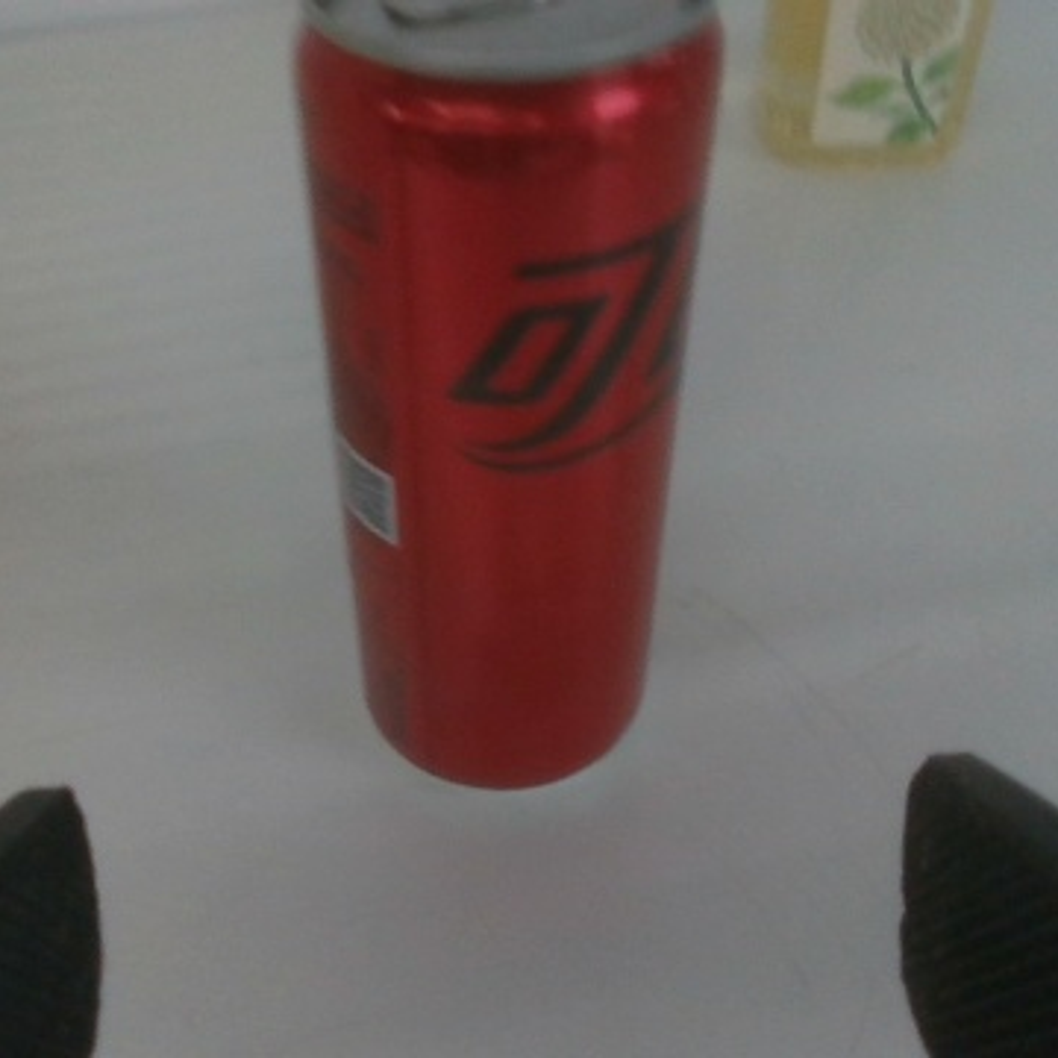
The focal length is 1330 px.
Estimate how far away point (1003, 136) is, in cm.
43.0
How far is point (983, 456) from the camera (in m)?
0.312
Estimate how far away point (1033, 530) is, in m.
0.293
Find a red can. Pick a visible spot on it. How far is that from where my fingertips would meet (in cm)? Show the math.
Where the fingertips would meet: at (508, 875), depth ≈ 11.9 cm
Red can: at (509, 383), depth ≈ 17.8 cm
Forward = object depth - fingertip depth = 17.8 - 11.9 = 5.9 cm
Right of the fingertips ≈ 0.2 cm
Down from the fingertips ≈ -5.1 cm
Straight-line distance = sqrt(forward^2 + right^2 + down^2) = sqrt(5.9^2 + 0.2^2 + (-5.1)^2) = 7.8 cm
